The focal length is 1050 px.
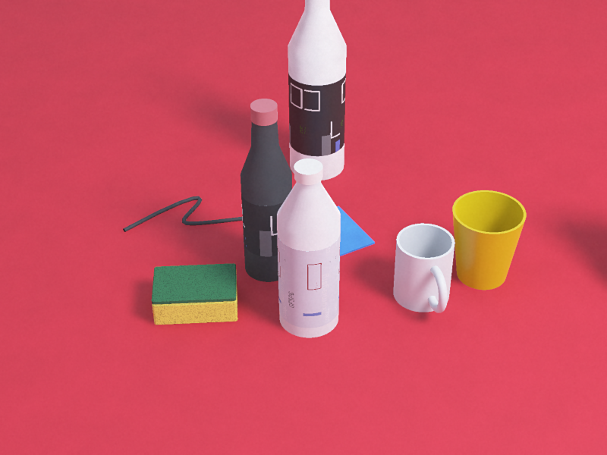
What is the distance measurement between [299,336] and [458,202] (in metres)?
0.25

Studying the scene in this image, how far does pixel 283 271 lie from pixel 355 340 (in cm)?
12.1

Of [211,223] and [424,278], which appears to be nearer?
[424,278]

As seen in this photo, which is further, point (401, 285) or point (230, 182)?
point (230, 182)

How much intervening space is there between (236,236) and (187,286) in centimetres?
15.3

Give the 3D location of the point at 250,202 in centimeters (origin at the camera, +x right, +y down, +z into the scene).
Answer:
(-6.2, -2.8, 120.9)

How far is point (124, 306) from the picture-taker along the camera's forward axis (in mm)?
1240

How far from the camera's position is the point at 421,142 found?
1518mm

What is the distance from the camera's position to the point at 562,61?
1.71 meters

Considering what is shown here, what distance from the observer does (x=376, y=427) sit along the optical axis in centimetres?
109.0

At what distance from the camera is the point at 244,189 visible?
3.955ft

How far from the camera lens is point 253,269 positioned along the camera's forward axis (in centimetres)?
127.1

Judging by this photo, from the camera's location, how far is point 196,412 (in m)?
1.11

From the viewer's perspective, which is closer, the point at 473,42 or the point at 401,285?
the point at 401,285

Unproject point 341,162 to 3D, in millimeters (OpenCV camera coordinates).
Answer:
(52, -90, 1449)

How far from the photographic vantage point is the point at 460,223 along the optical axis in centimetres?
120.8

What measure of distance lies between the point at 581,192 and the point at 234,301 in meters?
0.52

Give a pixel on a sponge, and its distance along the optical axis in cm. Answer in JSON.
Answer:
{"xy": [194, 293], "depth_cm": 120.0}
